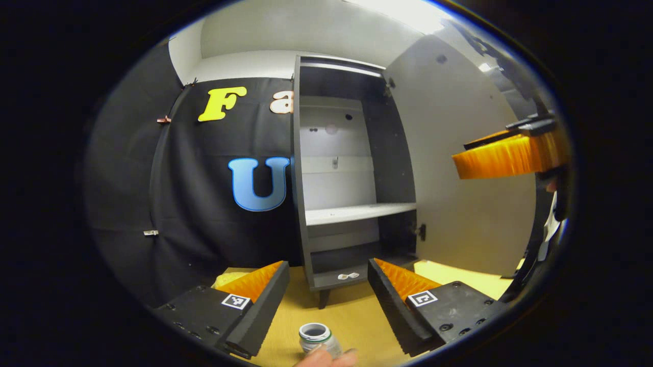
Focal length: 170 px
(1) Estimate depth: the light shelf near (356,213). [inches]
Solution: 16.0in
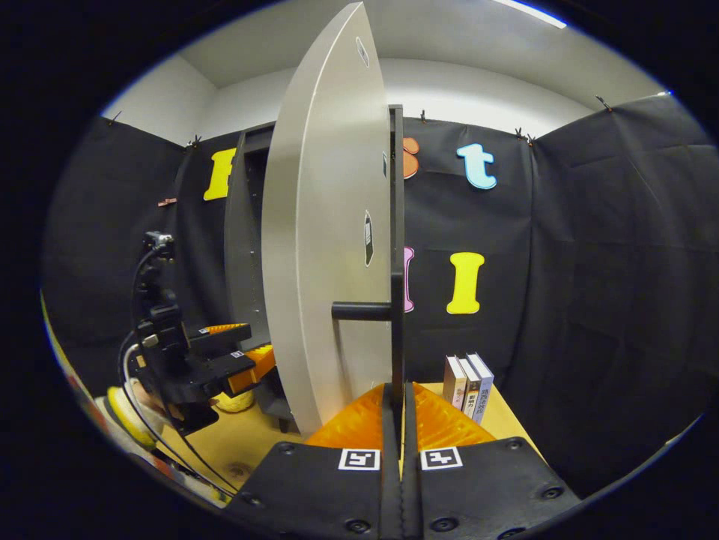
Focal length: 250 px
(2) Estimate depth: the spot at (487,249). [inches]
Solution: 33.9in
